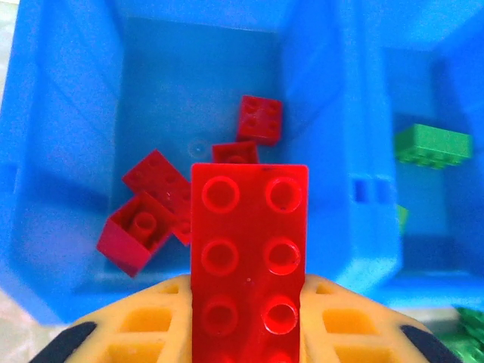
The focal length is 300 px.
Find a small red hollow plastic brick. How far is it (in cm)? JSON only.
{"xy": [261, 113], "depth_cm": 22.5}
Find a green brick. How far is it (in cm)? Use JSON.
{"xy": [422, 145], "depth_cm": 22.9}
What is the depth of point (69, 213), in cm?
15.1
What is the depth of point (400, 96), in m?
0.270
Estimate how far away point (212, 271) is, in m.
0.079
